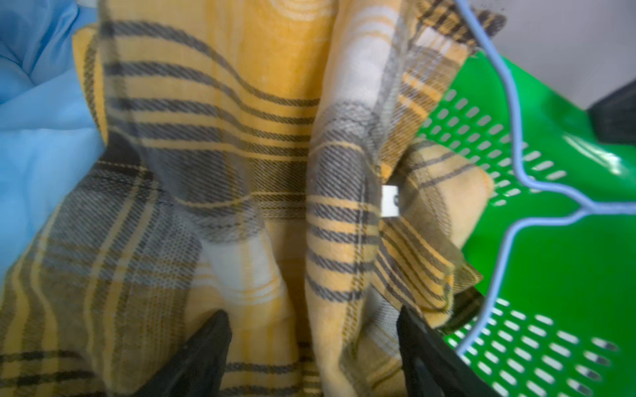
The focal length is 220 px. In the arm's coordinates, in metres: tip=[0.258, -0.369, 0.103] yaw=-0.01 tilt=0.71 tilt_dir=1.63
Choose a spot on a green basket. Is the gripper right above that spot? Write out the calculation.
Green basket: pixel (555, 345)
Where the gripper would land: (314, 321)
Gap right in the picture ≈ 0.118 m
Gap up in the picture ≈ -0.016 m
Picture right, in the arm's axes = (cos(yaw), sin(yaw)) = (cos(-0.01), sin(-0.01)) = (1.000, -0.010)
Picture up, in the arm's axes = (-sin(yaw), cos(yaw)) = (0.010, 1.000)
Move = gap right × picture right + gap up × picture up = 0.118 × (1.000, -0.010) + (-0.016) × (0.010, 1.000) = (0.118, -0.017) m
Target = tip + move = (0.258, -0.369) + (0.118, -0.017) = (0.376, -0.386) m
Length of the move = √(0.118² + (-0.017)²) = 0.119 m
Lined up (within 0.02 m)? 0.119 ≥ 0.02, so no
